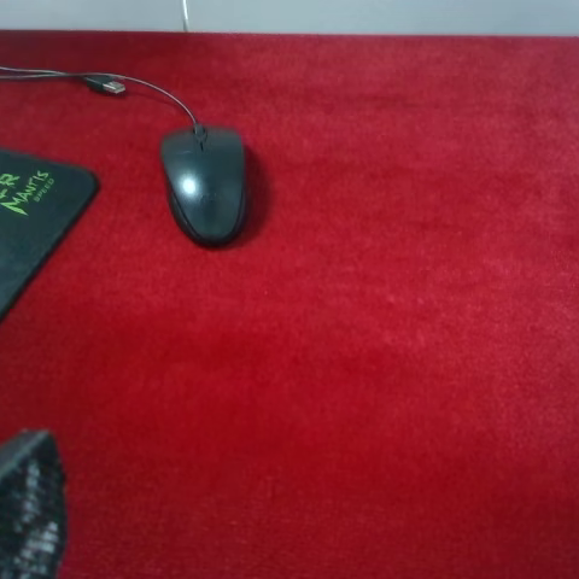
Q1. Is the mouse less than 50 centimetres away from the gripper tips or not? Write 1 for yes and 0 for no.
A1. 1

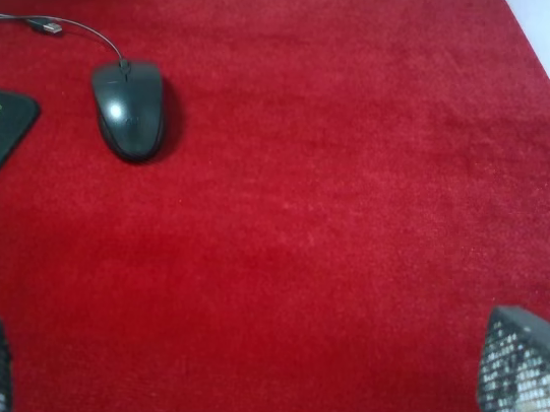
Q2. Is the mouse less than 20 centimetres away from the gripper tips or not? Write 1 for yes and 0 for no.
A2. 0

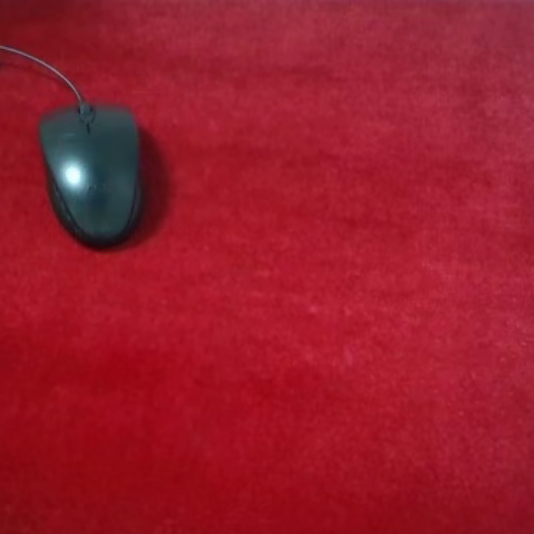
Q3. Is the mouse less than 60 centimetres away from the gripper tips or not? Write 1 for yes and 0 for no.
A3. 1

